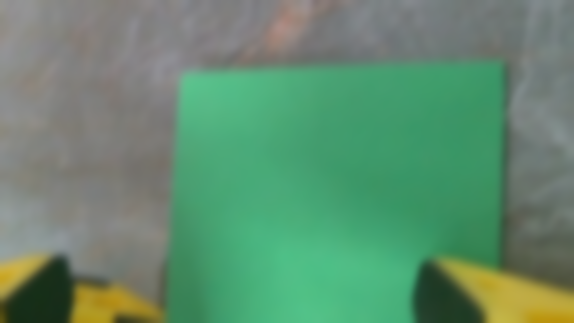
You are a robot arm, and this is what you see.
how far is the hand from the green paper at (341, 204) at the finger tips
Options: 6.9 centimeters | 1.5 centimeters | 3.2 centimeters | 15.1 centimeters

3.2 centimeters

